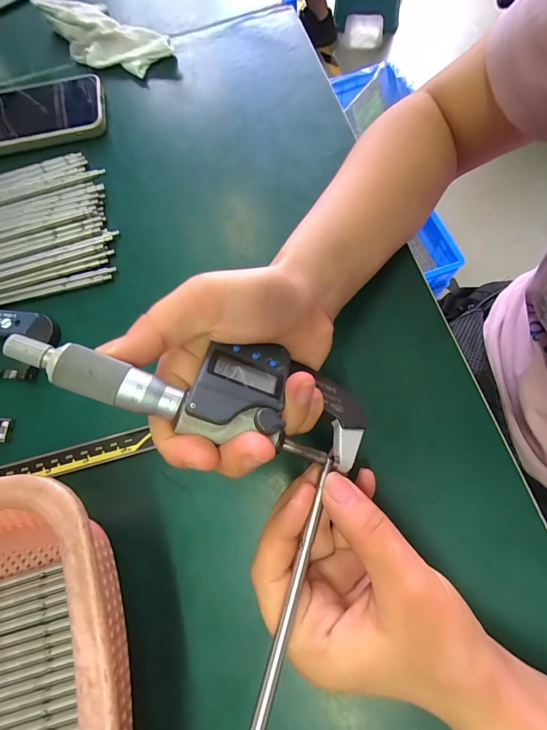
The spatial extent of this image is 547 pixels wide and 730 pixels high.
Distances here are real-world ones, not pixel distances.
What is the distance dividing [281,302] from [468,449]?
16.3 centimetres

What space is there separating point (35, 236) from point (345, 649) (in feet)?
1.115

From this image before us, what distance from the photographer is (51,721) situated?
0.606ft

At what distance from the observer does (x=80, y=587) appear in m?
0.146

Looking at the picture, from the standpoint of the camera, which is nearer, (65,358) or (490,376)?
(65,358)

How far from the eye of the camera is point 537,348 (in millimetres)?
264

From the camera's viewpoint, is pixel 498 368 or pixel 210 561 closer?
pixel 210 561

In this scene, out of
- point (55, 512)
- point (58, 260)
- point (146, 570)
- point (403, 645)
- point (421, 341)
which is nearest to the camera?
point (403, 645)

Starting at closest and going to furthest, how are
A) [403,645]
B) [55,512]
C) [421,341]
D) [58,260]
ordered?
[403,645], [55,512], [421,341], [58,260]

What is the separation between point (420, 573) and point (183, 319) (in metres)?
0.142

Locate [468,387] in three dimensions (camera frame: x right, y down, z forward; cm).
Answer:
(13.5, 1.5, 23.5)

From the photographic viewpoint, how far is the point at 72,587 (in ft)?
0.481

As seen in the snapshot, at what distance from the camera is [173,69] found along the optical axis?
0.338 meters

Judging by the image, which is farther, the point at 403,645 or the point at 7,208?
the point at 7,208

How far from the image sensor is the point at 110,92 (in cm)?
33.8

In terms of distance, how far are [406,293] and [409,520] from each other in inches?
6.06

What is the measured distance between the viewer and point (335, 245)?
189mm

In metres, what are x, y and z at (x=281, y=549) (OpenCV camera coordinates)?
(0.004, 0.080, 0.151)

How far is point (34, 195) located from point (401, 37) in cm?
201.4

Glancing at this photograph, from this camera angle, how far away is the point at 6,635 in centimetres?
19.7

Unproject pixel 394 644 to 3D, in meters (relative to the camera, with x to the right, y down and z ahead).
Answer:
(0.047, 0.108, 0.134)

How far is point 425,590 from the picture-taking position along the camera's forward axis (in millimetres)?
131

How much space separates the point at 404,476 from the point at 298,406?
0.375ft
